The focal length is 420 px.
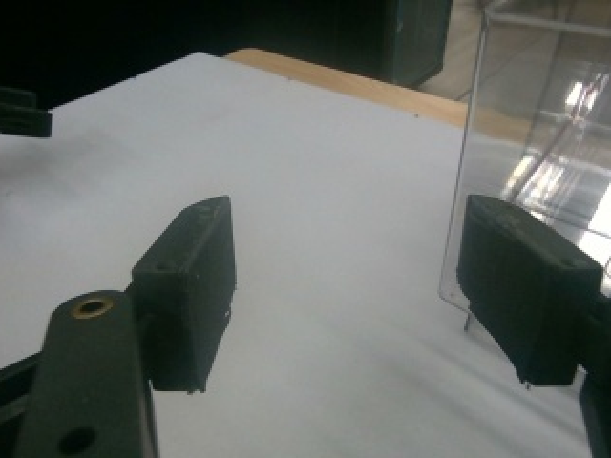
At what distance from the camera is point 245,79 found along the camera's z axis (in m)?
0.603

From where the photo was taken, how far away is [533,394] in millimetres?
236

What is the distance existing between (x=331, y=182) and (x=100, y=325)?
0.345m

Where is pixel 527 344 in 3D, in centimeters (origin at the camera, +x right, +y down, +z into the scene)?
(4.2, 2.2, 7.7)

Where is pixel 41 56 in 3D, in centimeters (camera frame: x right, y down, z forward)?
(-57.2, -37.5, 91.0)

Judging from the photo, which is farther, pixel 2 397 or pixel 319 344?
pixel 319 344

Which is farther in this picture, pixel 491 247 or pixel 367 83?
pixel 367 83

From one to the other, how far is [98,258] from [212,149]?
0.175m

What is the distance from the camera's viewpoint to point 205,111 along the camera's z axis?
53.0 centimetres

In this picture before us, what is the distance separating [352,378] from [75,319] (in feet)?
0.689

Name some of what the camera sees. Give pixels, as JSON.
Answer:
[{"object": "box wall", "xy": [583, 123]}]

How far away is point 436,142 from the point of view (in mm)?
441

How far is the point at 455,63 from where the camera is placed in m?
2.320

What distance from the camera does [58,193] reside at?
16.35 inches

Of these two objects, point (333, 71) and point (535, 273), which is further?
point (333, 71)

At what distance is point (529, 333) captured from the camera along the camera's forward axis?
0.077 metres

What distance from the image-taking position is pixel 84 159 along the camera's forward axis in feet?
1.509

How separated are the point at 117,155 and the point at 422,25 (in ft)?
5.657
